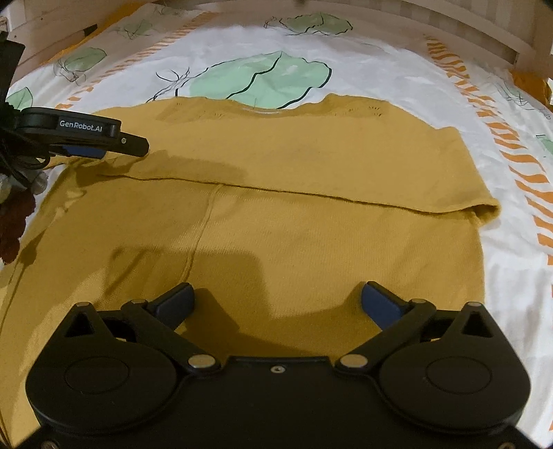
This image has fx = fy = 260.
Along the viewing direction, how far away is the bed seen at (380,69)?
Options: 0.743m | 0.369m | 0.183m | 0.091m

0.369m

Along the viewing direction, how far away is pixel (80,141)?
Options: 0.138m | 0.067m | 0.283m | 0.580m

0.138m

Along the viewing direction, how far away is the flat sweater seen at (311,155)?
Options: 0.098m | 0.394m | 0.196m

0.196m

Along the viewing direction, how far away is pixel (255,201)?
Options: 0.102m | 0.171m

0.171m

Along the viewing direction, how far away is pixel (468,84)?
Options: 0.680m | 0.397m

0.397m

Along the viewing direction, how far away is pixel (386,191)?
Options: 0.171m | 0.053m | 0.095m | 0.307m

0.171m

